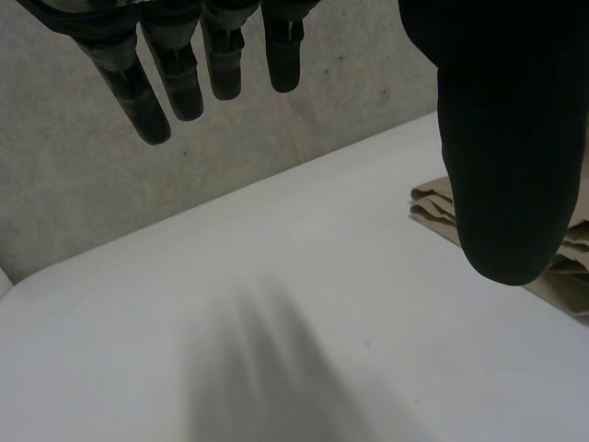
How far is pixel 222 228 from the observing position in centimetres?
55.1

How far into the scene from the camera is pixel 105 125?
0.606 m

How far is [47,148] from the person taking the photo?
589mm

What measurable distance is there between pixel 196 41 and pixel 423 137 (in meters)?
0.434

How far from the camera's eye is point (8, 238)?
1.990 feet

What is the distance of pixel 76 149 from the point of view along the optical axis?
602mm

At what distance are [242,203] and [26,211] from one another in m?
0.364

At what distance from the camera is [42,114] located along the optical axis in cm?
57.4

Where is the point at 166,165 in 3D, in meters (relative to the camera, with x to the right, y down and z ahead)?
(-0.235, -0.107, 0.655)

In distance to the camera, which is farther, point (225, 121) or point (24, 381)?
point (225, 121)

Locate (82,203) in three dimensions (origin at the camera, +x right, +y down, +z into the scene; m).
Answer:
(-0.373, -0.035, 0.628)

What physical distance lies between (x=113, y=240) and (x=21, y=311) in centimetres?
19.4

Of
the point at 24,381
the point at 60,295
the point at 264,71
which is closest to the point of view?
the point at 24,381

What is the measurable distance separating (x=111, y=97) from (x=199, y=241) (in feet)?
0.974

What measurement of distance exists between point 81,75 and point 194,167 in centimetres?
22.7

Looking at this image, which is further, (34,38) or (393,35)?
(393,35)

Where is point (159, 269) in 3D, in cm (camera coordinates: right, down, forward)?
(-18.1, 6.0, 48.1)

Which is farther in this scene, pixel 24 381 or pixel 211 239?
pixel 211 239

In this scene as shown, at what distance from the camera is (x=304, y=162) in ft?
2.418

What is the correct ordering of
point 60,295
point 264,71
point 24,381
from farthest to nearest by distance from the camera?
point 264,71 > point 60,295 > point 24,381

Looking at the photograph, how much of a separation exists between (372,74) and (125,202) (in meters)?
0.539

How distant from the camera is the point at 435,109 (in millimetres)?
799

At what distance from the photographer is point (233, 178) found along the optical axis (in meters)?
0.700
